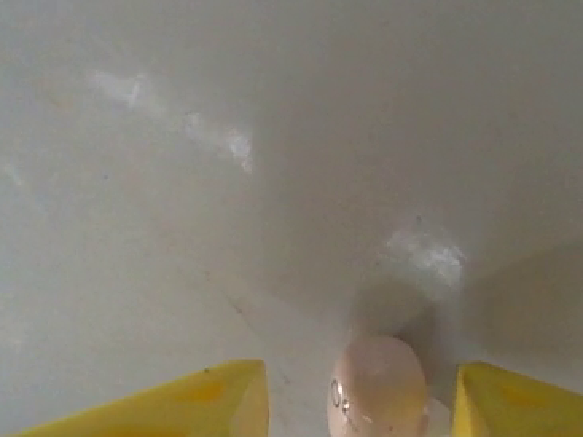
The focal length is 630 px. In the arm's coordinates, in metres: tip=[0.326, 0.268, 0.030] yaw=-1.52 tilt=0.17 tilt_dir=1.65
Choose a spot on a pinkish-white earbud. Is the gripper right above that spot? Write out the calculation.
Pinkish-white earbud: at (383, 413)
Going straight down, the gripper lands at: (359, 390)
Gap right in the picture: about 0.004 m
Gap up in the picture: about 0.002 m
Picture right, in the arm's axes = (cos(yaw), sin(yaw)) = (cos(-1.52), sin(-1.52)) = (0.051, -0.999)
Picture up, in the arm's axes = (-sin(yaw), cos(yaw)) = (0.999, 0.051)
Move = gap right * picture right + gap up * picture up = 0.004 * (0.051, -0.999) + 0.002 * (0.999, 0.051) = (0.002, -0.004) m
Target = tip + move = (0.326, 0.268) + (0.002, -0.004) = (0.328, 0.264) m
Length of the move = sqrt(0.002^2 + (-0.004)^2) = 0.004 m
Lined up (within 0.02 m)? 0.004 < 0.02, so yes
